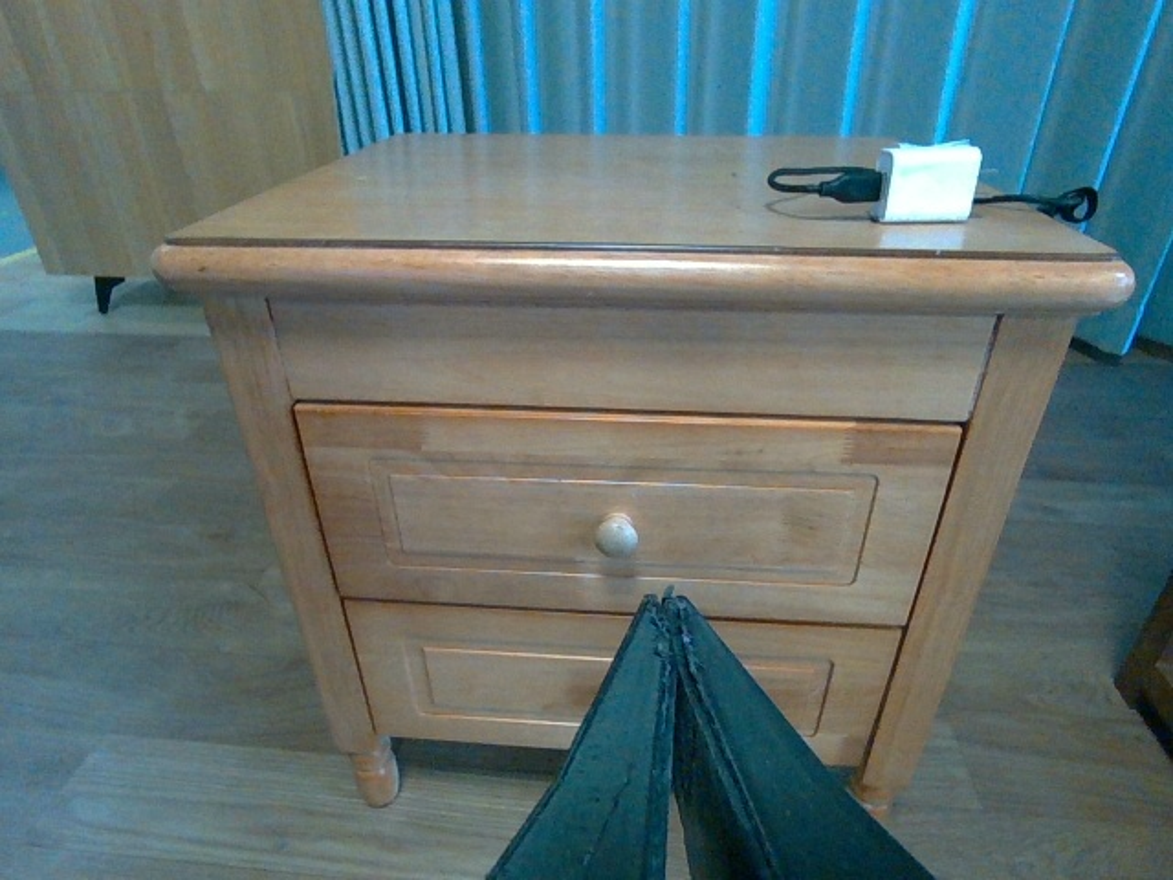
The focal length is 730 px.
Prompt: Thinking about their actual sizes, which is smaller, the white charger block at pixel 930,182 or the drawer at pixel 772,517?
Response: the white charger block

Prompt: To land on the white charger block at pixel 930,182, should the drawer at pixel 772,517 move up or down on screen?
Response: up

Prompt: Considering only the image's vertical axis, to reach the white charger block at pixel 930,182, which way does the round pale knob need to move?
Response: up

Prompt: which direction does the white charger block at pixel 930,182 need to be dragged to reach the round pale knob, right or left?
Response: left

